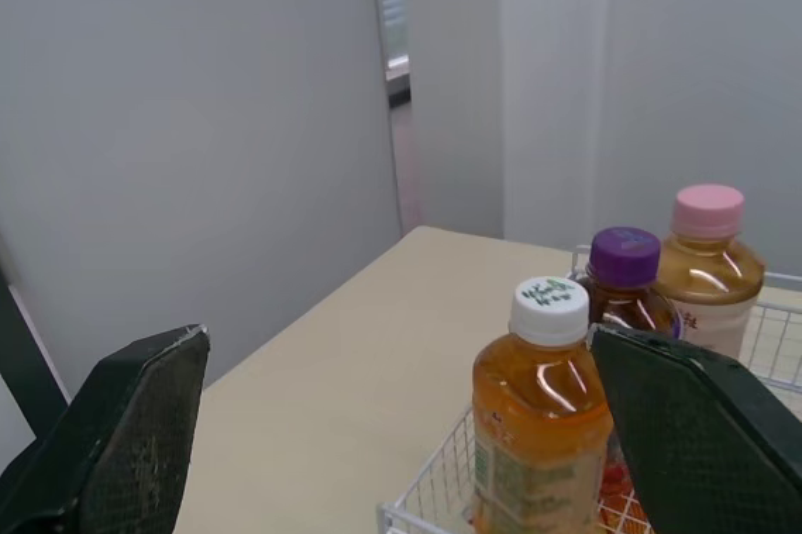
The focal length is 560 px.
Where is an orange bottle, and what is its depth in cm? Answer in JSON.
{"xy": [543, 421], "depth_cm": 23.1}
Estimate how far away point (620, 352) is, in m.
0.09
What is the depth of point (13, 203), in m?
0.61
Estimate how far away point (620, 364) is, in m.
0.09
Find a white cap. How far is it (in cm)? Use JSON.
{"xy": [550, 309], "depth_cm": 23.3}
